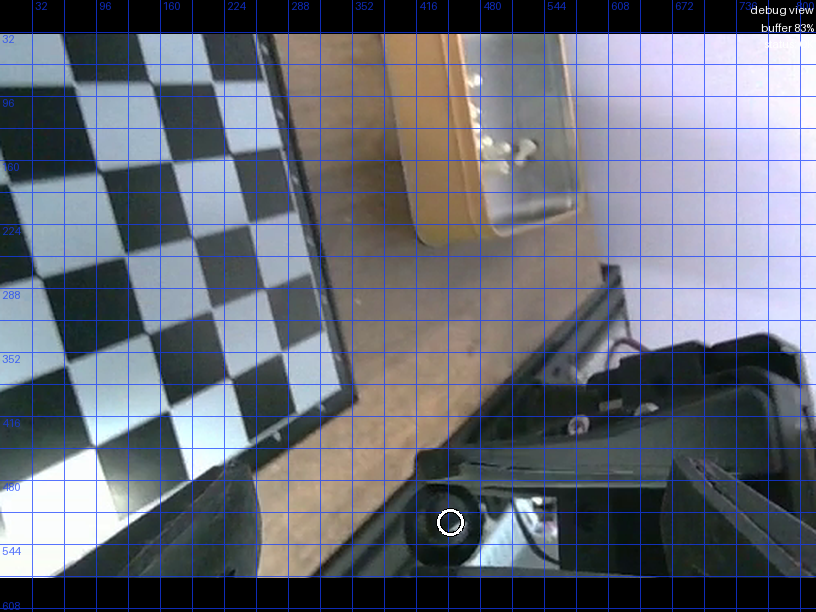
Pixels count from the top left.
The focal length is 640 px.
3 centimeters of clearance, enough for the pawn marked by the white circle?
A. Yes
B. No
A. Yes
